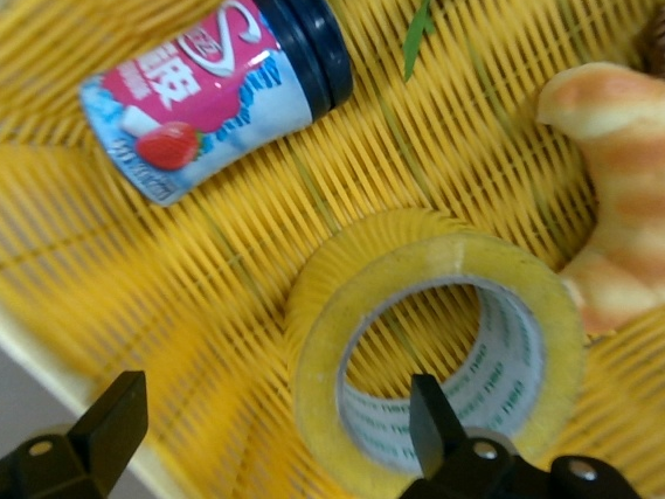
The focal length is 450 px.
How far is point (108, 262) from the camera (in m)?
0.17
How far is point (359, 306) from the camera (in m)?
0.15
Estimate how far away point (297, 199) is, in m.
0.20
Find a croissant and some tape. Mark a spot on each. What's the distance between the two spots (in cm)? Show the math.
Croissant: at (620, 184), depth: about 18.6 cm
Tape: at (438, 364), depth: about 22.0 cm
Gap across the image: about 10.8 cm
Depth gap = 22.0 - 18.6 = 3.4 cm
Distance = sqrt(gap across the image^2 + depth gap^2) = sqrt(10.8^2 + 3.4^2) = 11.3 cm
